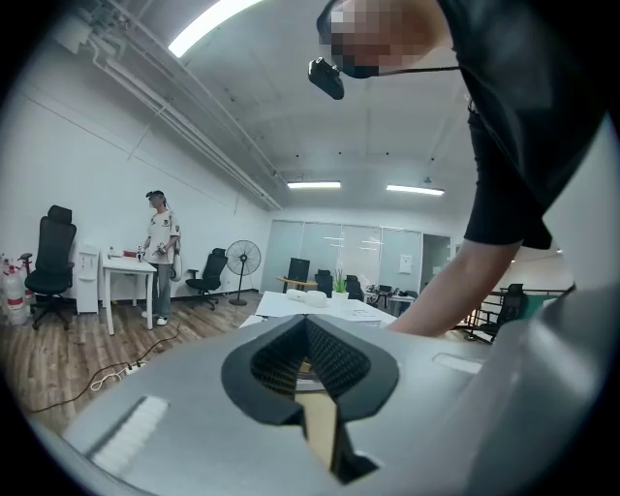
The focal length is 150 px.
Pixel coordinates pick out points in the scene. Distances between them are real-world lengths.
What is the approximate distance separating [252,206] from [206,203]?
1507 millimetres

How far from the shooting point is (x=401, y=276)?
3443 mm

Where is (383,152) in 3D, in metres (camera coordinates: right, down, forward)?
(1.719, -2.182, 2.809)

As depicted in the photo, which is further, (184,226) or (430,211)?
(430,211)

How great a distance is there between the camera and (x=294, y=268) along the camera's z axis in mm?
3216

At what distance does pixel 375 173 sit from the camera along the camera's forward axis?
3.547 meters

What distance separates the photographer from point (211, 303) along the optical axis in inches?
100.63

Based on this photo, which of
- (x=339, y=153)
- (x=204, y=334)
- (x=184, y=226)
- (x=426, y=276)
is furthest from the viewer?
(x=426, y=276)

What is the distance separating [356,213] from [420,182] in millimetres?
2113

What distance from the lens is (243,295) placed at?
3.766 metres

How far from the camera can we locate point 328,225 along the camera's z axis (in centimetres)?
425.3

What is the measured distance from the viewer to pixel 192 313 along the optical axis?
6.800 ft

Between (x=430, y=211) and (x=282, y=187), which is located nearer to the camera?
(x=430, y=211)

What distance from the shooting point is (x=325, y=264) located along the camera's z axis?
158.49 inches

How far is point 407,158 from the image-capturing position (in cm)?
273.9

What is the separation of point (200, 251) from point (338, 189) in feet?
13.537

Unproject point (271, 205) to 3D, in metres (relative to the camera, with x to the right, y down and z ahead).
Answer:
(-1.198, -1.338, 4.571)

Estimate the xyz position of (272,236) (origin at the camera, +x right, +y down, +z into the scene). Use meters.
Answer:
(-1.173, -0.329, 4.679)

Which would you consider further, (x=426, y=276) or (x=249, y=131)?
(x=426, y=276)

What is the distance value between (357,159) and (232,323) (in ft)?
14.717

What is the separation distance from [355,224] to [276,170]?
99.06 inches

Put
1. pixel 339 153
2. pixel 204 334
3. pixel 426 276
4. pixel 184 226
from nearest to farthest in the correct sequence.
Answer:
1. pixel 204 334
2. pixel 184 226
3. pixel 339 153
4. pixel 426 276

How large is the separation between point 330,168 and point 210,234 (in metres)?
3.412
